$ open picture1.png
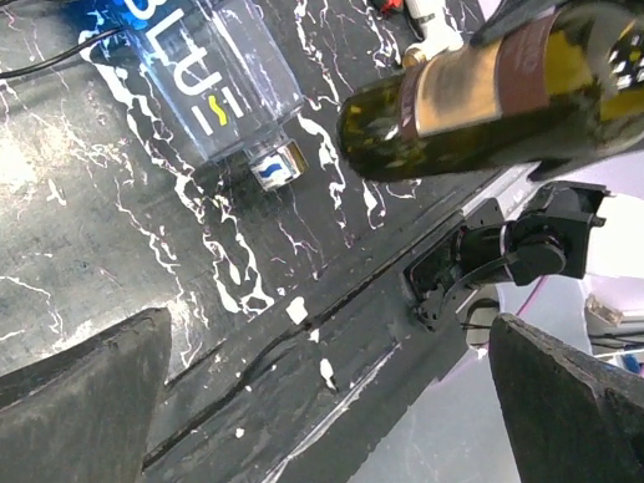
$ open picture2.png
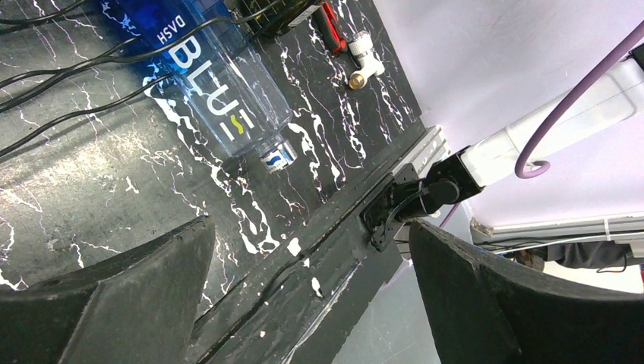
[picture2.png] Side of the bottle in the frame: left.
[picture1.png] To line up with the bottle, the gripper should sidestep right.
